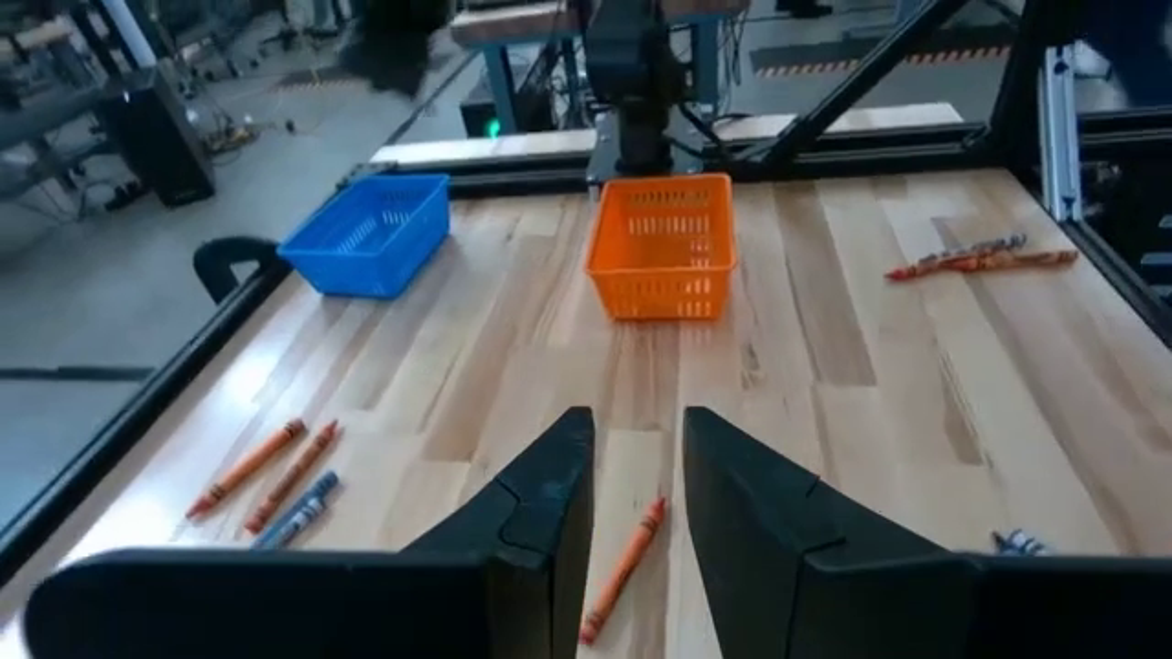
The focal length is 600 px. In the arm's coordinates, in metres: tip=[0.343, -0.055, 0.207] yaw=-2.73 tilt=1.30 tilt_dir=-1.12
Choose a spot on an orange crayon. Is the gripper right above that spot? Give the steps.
Orange crayon: at (623, 562)
Going straight down, the gripper lands: below the picture
Gap right in the picture ≈ -0.021 m
Gap up in the picture ≈ 0.107 m
Picture right, in the arm's axes = (cos(yaw), sin(yaw)) = (cos(-2.73), sin(-2.73)) = (-0.916, -0.400)
Picture up, in the arm's axes = (-sin(yaw), cos(yaw)) = (0.400, -0.916)
Move = gap right * picture right + gap up * picture up = -0.021 * (-0.916, -0.400) + 0.107 * (0.400, -0.916) = (0.062, -0.090) m
New position = tip + move = (0.343, -0.055) + (0.062, -0.090) = (0.405, -0.145) m
Distance to move = sqrt(0.062^2 + (-0.090)^2) = 0.109 m
Lined up (within 0.02 m)? 0.109 >= 0.02, so no
